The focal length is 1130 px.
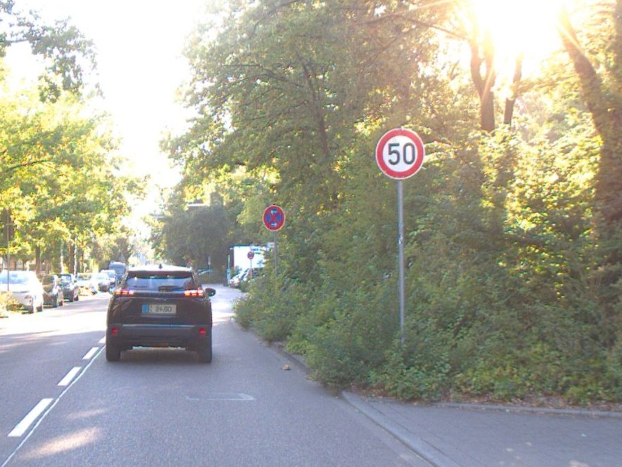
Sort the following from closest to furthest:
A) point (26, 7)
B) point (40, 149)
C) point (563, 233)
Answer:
1. point (563, 233)
2. point (26, 7)
3. point (40, 149)

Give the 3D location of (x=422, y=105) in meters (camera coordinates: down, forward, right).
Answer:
(-2.78, 26.26, 2.53)

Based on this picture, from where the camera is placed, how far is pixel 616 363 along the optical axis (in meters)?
12.1

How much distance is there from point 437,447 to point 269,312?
1572 cm

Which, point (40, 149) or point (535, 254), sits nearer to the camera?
point (535, 254)

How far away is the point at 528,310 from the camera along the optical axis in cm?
1443

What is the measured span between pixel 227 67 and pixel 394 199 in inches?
390

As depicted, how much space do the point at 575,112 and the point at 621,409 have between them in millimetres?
4381

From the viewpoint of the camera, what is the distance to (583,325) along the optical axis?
43.1 ft

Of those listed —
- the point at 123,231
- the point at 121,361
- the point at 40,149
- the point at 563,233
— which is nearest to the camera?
the point at 563,233

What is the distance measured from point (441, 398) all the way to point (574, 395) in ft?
4.67

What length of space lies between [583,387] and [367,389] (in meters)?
2.70

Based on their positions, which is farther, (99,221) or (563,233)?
(99,221)

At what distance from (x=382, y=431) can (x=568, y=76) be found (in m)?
6.47

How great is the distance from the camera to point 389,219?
21.5 metres

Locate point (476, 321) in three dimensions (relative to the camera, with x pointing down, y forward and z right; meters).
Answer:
(1.09, 14.88, 2.12)

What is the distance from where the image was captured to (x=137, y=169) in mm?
77779

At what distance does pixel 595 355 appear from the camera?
1264cm

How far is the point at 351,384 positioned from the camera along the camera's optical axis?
13.9 metres

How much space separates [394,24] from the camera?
70.1 feet

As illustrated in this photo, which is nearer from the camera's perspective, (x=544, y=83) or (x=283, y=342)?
(x=544, y=83)

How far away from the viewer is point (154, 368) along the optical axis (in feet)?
55.9

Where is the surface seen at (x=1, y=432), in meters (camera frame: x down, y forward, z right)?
(1.73, 10.02, -2.81)
